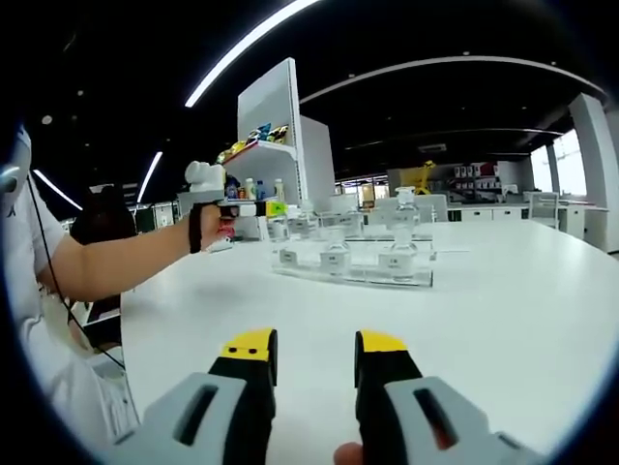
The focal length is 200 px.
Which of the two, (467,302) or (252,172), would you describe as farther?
(252,172)

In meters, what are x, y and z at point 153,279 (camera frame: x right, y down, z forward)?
(-0.477, 0.134, 0.438)

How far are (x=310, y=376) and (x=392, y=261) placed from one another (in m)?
0.22

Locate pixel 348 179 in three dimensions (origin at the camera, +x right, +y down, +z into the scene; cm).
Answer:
(87.1, -150.1, 555.5)

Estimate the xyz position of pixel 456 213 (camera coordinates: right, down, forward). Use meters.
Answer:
(1.603, -0.226, 1.948)

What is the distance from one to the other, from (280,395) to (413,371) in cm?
11.0

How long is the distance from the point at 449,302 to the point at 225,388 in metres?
0.26

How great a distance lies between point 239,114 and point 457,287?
1998 mm

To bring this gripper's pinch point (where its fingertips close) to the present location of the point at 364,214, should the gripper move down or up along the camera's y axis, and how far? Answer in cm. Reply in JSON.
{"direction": "up", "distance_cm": 9.1}

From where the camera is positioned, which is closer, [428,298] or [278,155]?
[428,298]

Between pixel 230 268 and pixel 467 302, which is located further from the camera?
pixel 230 268

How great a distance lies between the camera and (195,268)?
54.0 cm

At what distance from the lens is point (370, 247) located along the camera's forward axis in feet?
1.14

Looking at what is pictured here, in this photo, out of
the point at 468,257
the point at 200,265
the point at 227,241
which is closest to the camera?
the point at 468,257

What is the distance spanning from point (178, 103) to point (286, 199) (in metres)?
2.75

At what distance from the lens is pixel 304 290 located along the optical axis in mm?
333

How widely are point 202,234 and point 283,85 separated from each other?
138.2 centimetres

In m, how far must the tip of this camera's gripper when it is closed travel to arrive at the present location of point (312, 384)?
0.07

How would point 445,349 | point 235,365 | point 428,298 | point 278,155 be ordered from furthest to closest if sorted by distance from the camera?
point 278,155, point 428,298, point 445,349, point 235,365

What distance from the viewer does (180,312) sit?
0.26 metres

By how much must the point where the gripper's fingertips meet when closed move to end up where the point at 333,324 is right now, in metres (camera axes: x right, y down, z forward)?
(0.007, 0.050, 0.092)

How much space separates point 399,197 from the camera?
342 mm

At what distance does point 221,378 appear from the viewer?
0.05 m

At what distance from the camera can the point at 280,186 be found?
4.085ft

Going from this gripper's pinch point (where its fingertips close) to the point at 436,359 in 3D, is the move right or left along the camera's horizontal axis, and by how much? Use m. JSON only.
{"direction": "right", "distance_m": 0.090}

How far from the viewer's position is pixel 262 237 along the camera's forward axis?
102.7cm

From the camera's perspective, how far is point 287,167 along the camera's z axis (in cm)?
125.7
